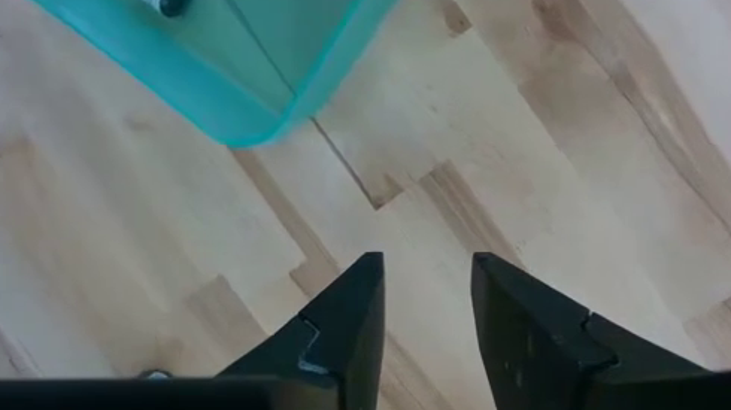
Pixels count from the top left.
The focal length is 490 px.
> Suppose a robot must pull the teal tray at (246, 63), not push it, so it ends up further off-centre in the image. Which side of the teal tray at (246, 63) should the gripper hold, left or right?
left
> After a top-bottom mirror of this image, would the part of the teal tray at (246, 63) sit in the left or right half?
left
